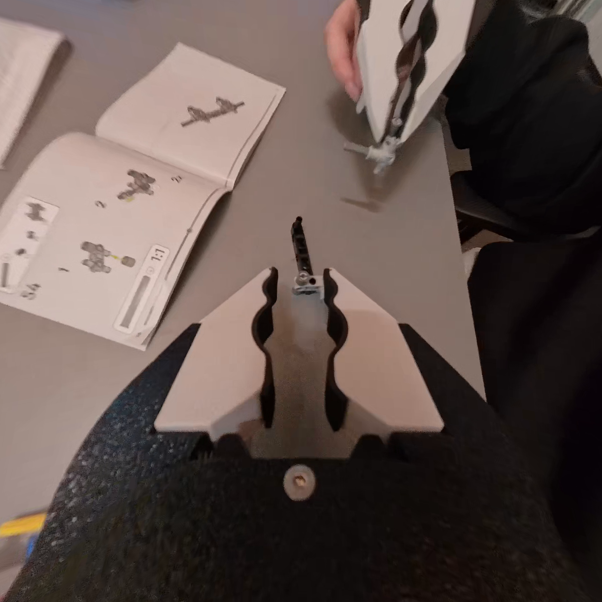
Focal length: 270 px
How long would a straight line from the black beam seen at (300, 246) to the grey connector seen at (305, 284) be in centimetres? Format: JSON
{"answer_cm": 3.5}

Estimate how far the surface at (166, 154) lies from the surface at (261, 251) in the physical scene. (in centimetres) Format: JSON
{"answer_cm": 10.3}

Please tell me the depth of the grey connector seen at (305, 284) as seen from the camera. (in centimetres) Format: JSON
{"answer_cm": 17.3}

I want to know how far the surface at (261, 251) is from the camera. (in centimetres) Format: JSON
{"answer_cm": 19.1}

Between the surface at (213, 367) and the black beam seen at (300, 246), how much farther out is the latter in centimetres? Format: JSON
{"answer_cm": 11.5}

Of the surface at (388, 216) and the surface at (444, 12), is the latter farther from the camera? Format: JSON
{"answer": false}

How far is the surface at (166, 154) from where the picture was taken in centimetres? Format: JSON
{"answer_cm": 19.7}

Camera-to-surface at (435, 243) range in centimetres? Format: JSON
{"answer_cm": 22.8}

